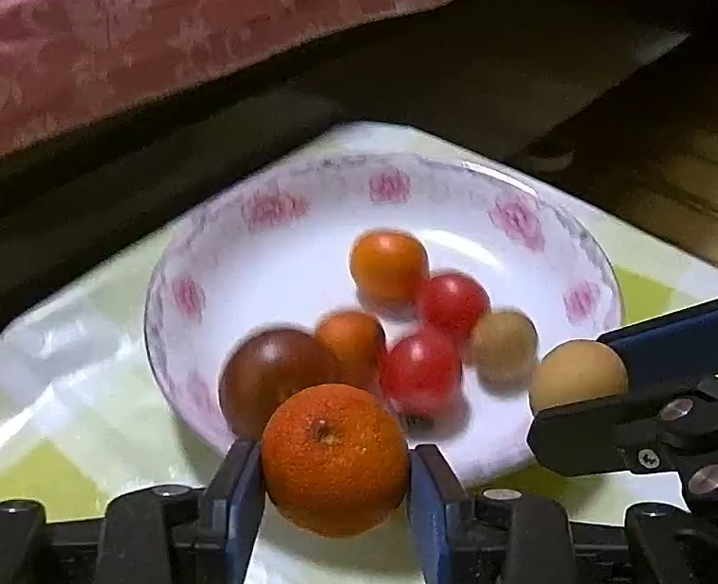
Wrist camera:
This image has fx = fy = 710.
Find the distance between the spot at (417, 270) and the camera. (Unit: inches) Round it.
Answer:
The depth is 11 inches.
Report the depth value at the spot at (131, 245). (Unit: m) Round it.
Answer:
The spot at (131, 245) sits about 0.33 meters away.
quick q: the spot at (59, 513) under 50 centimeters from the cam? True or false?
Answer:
true
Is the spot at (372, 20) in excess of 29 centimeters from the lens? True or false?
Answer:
true
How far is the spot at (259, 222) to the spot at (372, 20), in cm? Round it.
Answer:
Straight line: 16 centimeters.
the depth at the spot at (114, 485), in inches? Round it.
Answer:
9 inches.
